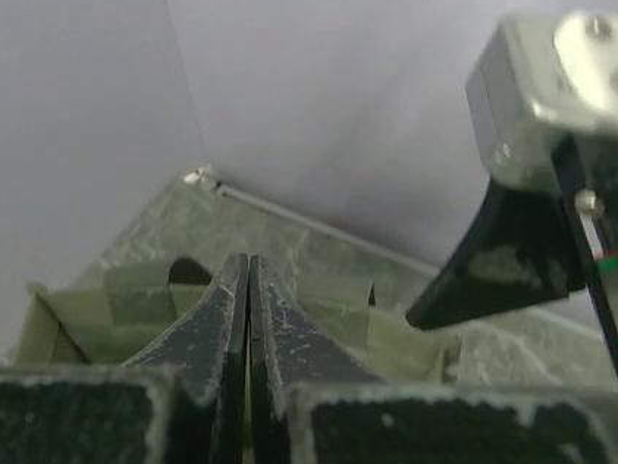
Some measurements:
Question: Which of the two, pixel (x=289, y=225) or pixel (x=0, y=220), is further from the camera?
Answer: pixel (x=289, y=225)

Question: Which of the two, pixel (x=571, y=326) or pixel (x=404, y=367), is further from the camera?
Answer: pixel (x=571, y=326)

Question: Which of the two, pixel (x=87, y=273) or pixel (x=360, y=332), is further from the camera?
Answer: pixel (x=87, y=273)

Question: Depth to pixel (x=72, y=115), please.
Answer: 59.7 cm

Question: how far is it pixel (x=571, y=326) to pixel (x=289, y=225)
Answer: 33.6 cm

